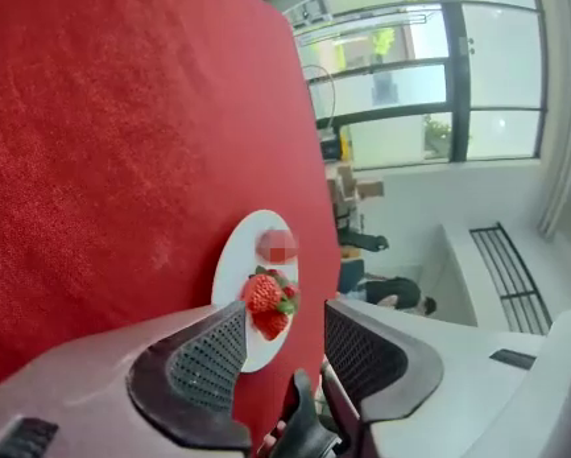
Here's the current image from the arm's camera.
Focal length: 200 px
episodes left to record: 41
Query: Taking 20 cm as the threshold, is the spot at pixel column 331, row 271 beyond it from the camera? Answer yes or no.
Result: yes
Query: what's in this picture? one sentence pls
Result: A gripper's two dark-padded jaws reach toward a white plate of strawberries on a red surface, with a bright room behind.
Query: Could you check which is nearer to the camera, the plate at column 251, row 265 or the spot at pixel column 277, row 38?
Result: Going with the plate at column 251, row 265.
Query: Depth of the spot at pixel column 438, row 127 from the viewer?
Result: Approximately 245.8 cm.
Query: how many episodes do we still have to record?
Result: 41 episodes
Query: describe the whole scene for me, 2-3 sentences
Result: The view is tilted sideways, with a red surface filling much of the left and a white plate holding strawberries and another round reddish item. Two pale gripper jaws with black textured pads come in from the bottom and right. Behind is a bright room with white walls, large windows and a person in dark clothing.
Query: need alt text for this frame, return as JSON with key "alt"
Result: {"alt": "Wrist camera view of gripper jaws near a white plate with strawberries on a red surface"}
